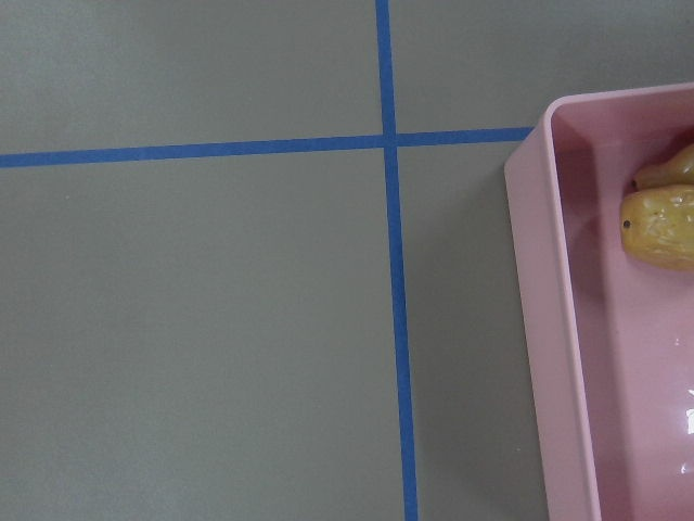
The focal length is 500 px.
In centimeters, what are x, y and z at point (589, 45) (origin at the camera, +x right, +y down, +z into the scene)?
(18.7, -16.9, 38.9)

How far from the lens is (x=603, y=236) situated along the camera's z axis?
380 mm

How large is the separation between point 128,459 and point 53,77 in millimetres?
295

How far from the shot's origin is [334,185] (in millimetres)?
384

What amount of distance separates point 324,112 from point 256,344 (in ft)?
0.603

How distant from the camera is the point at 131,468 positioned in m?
0.377

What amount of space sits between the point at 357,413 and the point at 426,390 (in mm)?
55

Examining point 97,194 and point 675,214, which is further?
point 97,194

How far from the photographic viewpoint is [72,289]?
38.0cm

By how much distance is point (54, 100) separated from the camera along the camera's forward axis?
38.3cm

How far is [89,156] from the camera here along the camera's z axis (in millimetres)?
382

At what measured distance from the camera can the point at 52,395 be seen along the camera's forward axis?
378mm

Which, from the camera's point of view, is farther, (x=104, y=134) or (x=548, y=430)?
(x=104, y=134)

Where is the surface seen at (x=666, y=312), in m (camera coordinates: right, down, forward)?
(0.240, 0.037, 0.379)

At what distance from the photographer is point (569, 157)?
382mm

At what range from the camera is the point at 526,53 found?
389 mm

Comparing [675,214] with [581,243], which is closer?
[675,214]

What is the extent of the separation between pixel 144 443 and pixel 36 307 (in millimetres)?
131

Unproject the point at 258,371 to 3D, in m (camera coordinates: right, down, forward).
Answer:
(-0.067, 0.081, 0.380)

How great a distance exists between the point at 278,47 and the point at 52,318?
26.7cm

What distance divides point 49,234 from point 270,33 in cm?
22.7
